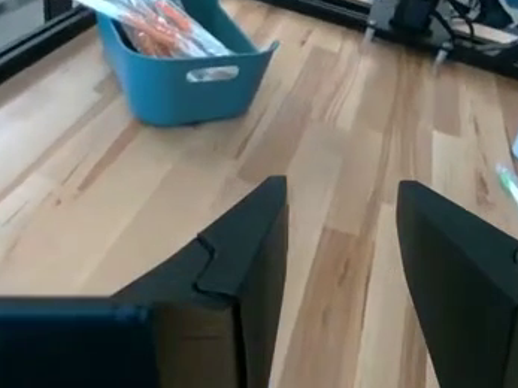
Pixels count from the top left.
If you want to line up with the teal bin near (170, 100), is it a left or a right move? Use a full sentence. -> For alignment with the teal bin, the direction of travel is left.
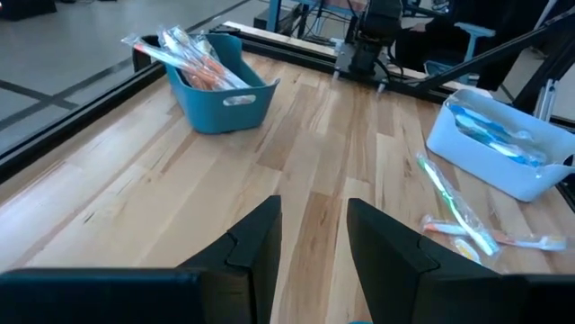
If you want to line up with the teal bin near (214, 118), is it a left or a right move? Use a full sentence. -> For alignment with the teal bin, the direction of travel is left.
